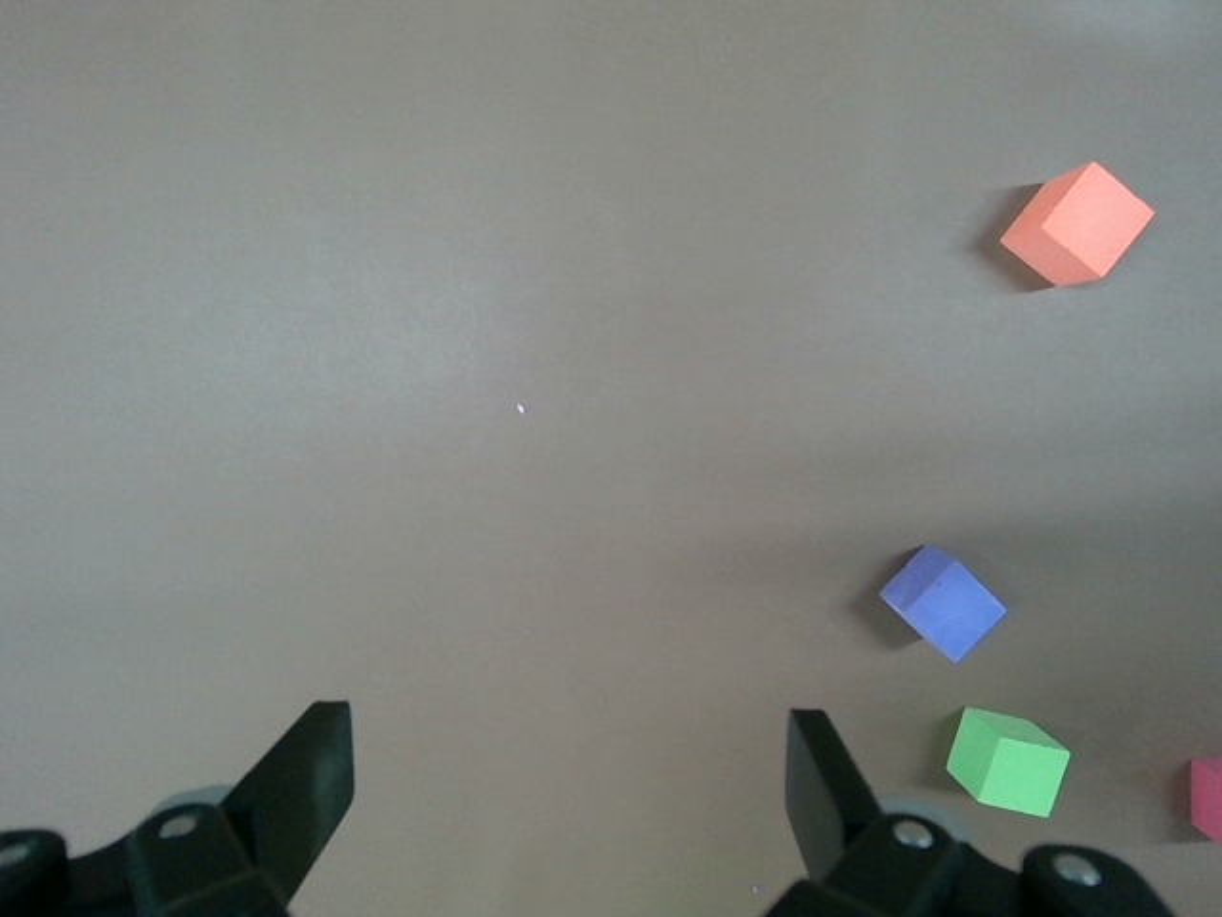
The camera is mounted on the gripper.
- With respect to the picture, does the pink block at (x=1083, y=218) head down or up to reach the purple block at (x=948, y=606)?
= down
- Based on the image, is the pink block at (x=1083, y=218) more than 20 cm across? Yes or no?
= no
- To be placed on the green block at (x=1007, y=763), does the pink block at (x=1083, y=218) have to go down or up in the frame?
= down
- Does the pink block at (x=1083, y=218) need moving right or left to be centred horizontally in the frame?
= left
